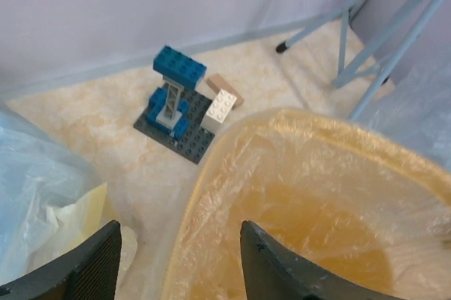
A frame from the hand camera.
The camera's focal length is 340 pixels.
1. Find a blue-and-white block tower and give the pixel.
<176, 101>
